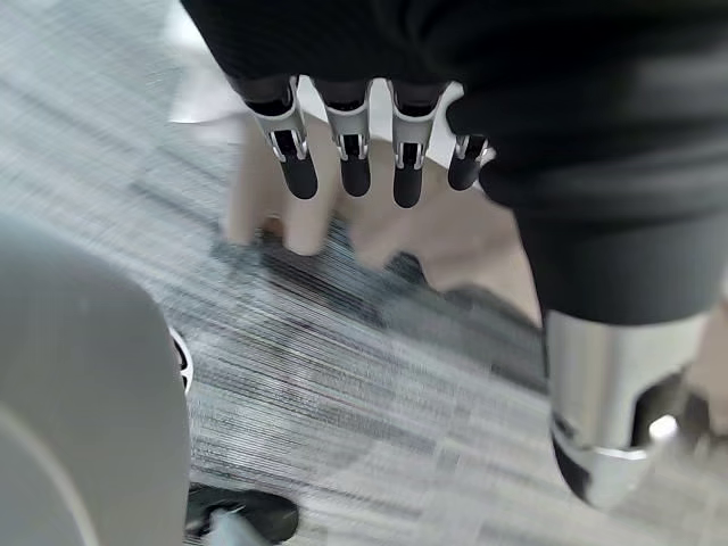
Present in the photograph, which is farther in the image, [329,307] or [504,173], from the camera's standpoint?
[329,307]

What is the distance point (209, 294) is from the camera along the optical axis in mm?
566

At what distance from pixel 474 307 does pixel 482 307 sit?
0.069ft

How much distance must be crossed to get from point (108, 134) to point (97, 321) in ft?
1.851

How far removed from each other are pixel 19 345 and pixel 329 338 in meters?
0.544

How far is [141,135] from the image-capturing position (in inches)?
21.33

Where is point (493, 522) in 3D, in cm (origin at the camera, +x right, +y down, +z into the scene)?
(25.4, 50.8, 73.3)

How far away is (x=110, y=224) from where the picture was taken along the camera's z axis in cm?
51.8

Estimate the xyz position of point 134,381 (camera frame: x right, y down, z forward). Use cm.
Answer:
(-8.3, 3.4, 12.0)

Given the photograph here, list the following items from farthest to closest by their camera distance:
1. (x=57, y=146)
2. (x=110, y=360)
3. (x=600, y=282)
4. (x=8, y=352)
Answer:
(x=57, y=146) > (x=110, y=360) > (x=8, y=352) > (x=600, y=282)

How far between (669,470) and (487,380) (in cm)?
68.3

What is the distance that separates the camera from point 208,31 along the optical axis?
0.080 m

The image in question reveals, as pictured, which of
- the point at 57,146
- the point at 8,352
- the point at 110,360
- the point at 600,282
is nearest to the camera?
the point at 600,282

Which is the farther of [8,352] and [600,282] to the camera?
[8,352]

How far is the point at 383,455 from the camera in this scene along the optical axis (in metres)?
0.657

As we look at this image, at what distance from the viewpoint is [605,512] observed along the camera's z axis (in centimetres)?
85.6

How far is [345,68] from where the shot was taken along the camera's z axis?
0.269 ft

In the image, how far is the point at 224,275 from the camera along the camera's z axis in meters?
0.577

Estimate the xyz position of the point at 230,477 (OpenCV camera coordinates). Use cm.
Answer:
(-23.3, 31.4, 56.0)

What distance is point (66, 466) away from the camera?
97 mm

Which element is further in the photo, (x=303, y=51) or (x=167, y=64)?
(x=167, y=64)

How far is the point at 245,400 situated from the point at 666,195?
622 millimetres

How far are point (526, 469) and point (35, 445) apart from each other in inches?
34.88
